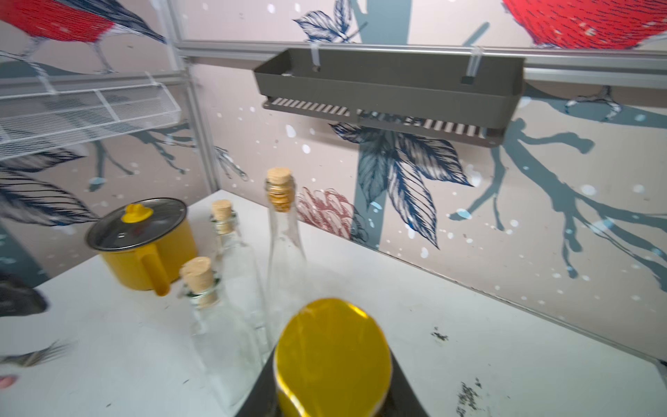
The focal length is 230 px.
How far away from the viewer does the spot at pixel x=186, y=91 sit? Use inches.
About 27.7 in

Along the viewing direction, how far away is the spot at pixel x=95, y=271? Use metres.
About 0.539 m

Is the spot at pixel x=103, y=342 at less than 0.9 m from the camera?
Yes

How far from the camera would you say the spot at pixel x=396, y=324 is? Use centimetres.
About 45.4 cm

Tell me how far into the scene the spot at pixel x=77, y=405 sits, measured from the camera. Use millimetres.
About 343 mm

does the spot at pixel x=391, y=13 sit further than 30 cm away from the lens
Yes

